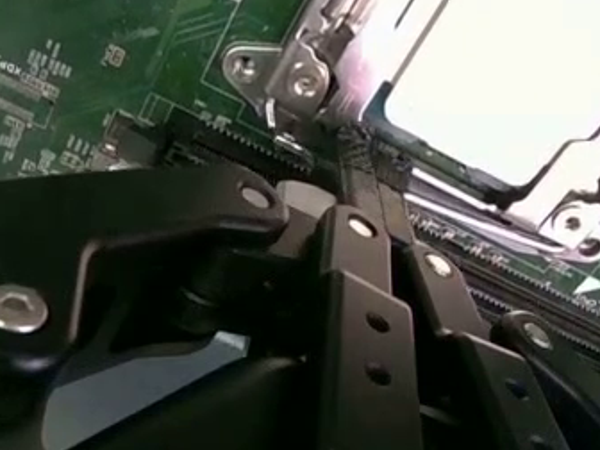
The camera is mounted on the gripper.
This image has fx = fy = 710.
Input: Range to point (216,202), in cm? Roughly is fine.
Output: Looks like 11 cm.
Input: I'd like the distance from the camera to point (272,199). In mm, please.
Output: Depth: 115 mm.
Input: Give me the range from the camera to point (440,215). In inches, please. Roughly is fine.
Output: Roughly 7 in.
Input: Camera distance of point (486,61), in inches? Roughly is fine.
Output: Around 6 in.
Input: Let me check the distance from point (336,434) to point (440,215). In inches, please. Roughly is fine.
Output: I'd say 4 in.
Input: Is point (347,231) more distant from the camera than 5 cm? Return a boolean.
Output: true
